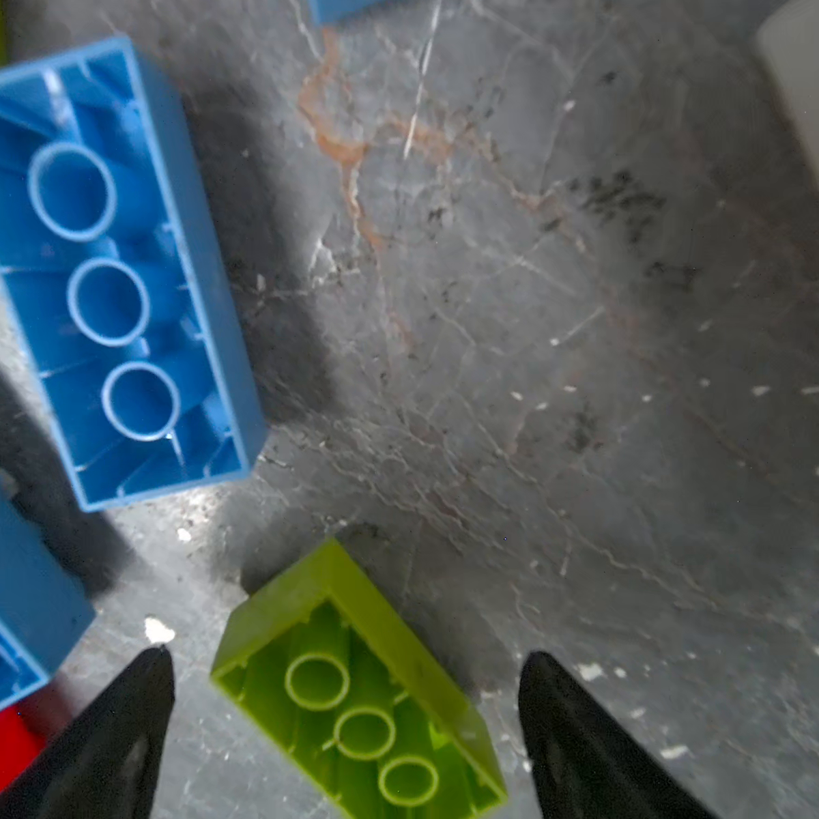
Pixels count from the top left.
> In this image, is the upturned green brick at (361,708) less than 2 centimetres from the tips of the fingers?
Yes.
